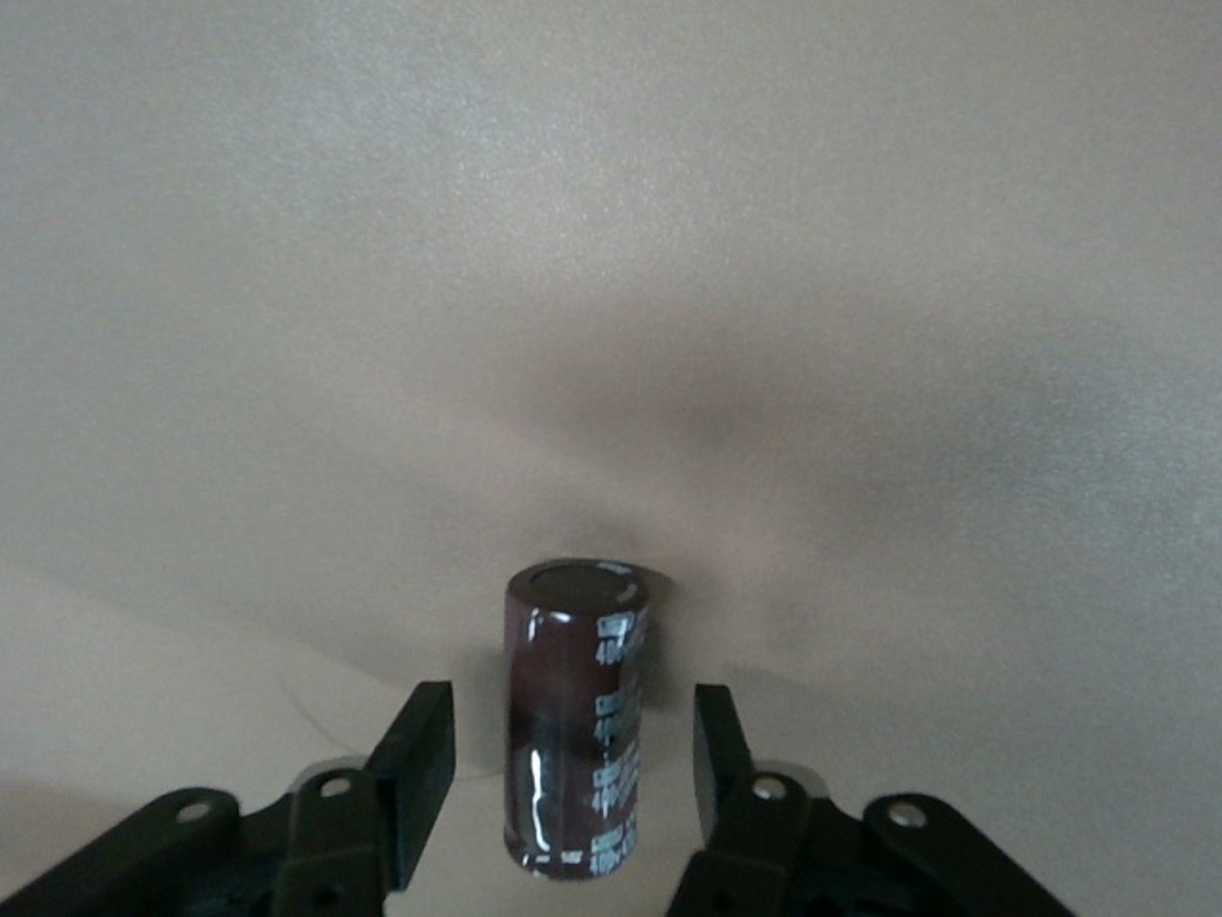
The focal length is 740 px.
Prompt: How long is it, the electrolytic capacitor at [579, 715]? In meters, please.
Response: 0.07 m

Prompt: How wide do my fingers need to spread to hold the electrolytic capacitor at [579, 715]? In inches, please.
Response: 1 in

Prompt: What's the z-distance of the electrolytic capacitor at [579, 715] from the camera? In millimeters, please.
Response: 143 mm

